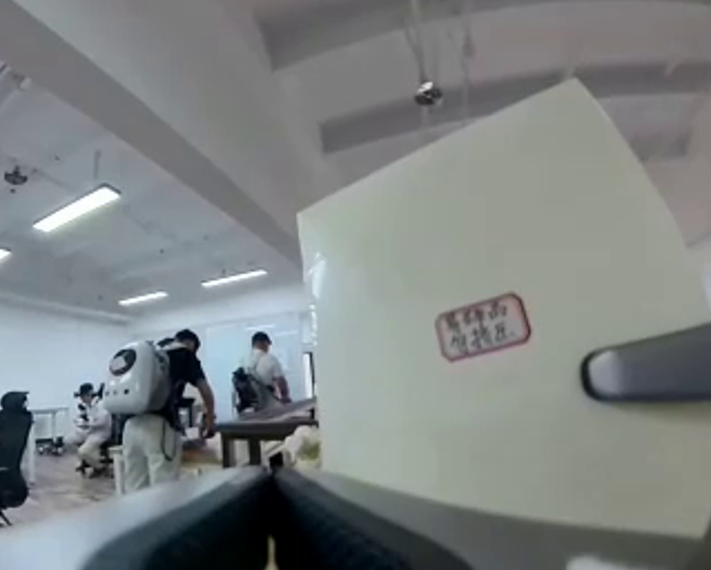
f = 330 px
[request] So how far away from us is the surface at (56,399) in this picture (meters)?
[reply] 4.274 m.
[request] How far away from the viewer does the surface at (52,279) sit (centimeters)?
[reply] 445.8 cm.
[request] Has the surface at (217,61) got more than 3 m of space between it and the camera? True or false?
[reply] False.
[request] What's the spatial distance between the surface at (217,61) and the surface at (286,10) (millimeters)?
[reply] 934 mm.
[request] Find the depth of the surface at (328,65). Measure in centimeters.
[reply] 267.2 cm.
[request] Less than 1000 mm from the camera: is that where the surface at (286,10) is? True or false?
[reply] False.
